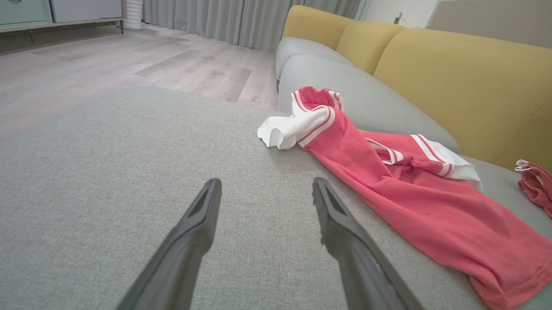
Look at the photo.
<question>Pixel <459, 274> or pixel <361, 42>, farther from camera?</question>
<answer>pixel <361, 42></answer>
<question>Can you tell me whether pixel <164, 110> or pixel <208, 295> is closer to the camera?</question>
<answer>pixel <208, 295></answer>
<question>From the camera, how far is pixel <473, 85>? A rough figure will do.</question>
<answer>about 824 mm</answer>
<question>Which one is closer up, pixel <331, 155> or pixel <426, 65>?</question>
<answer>pixel <331, 155></answer>
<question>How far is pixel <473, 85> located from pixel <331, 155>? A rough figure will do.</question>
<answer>about 829 mm</answer>
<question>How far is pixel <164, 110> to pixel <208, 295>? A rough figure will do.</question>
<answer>about 318 mm</answer>
